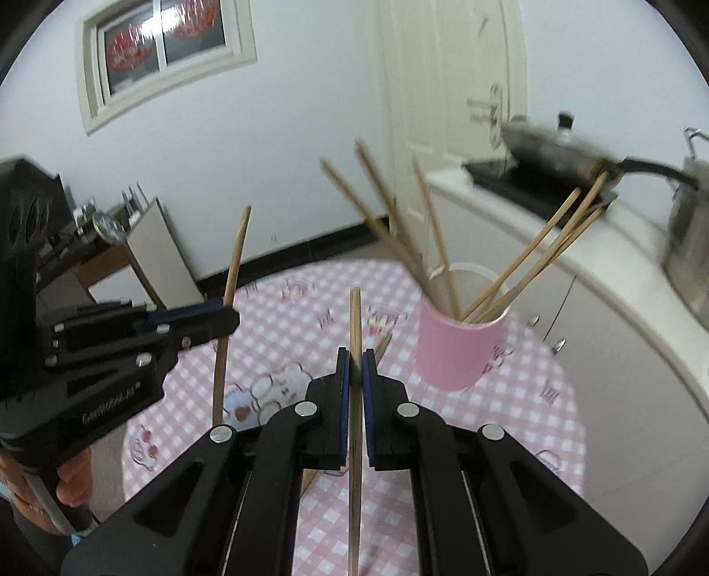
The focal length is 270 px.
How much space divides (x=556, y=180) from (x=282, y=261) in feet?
5.195

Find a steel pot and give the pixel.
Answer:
(691, 239)

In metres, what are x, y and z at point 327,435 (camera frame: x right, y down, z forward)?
(-0.008, 0.042, 0.072)

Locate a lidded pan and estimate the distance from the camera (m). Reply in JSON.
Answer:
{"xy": [553, 146], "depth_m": 0.339}

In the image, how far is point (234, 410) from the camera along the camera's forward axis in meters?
0.272

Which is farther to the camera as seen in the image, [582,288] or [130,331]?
[582,288]

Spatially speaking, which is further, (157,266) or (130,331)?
(157,266)

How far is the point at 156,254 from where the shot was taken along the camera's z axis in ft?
3.247

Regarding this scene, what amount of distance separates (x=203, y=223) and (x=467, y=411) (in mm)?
1588

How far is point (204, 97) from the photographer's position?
0.991 m

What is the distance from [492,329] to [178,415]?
0.359 metres

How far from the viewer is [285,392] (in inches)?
11.31

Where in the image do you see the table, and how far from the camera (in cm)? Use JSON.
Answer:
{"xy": [523, 420], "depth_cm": 22.1}

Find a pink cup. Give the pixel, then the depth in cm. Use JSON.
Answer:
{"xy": [461, 349], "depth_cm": 21.6}

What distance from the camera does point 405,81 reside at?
42.60 inches

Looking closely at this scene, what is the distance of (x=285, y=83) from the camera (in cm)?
111.9

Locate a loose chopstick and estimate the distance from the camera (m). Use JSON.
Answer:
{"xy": [383, 346], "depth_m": 0.322}

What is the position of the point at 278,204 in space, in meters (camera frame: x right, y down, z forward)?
(-0.438, -0.496, 1.523)

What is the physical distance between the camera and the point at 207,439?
61mm

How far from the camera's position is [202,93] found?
97.3 cm

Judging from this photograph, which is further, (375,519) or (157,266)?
(157,266)

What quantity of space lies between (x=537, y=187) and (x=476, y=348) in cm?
40.4

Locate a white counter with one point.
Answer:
(576, 247)
